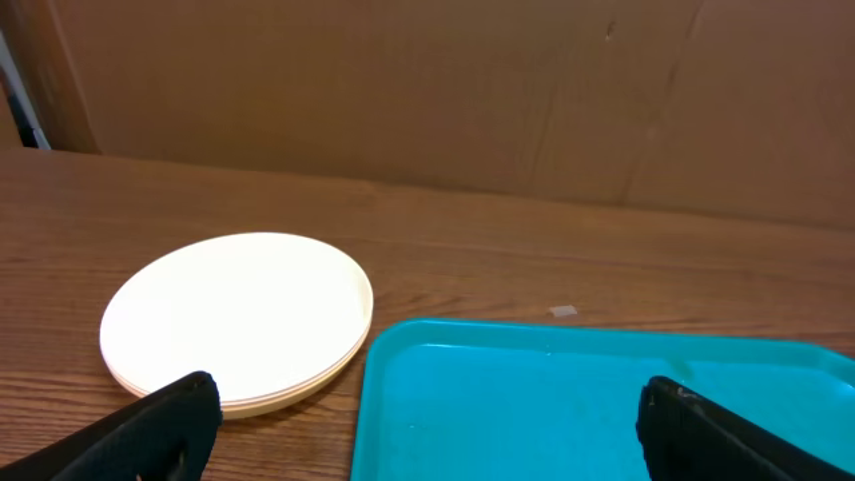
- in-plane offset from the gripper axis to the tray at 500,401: Right by 49 mm and down by 161 mm.
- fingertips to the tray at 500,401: 227 mm.
